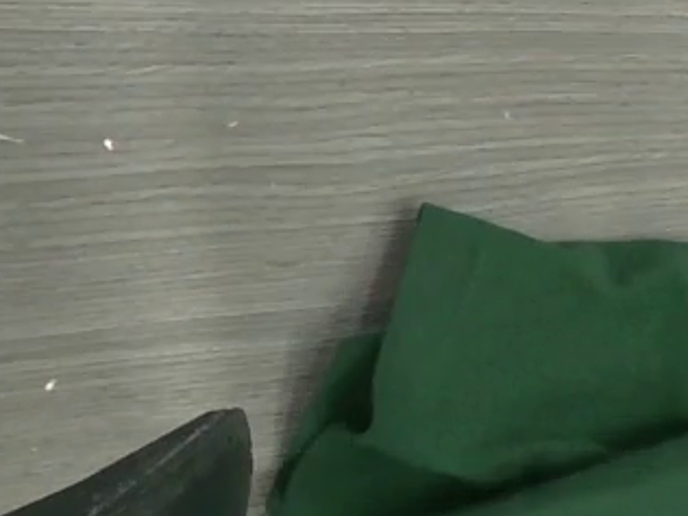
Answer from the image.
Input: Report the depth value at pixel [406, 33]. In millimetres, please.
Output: Approximately 319 mm.
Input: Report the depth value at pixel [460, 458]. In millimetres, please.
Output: Approximately 304 mm.
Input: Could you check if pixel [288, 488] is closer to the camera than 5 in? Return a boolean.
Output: False
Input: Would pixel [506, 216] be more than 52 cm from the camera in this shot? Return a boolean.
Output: False
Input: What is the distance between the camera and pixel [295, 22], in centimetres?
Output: Approximately 31.2 cm.
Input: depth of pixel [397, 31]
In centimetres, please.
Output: Approximately 31.9 cm.
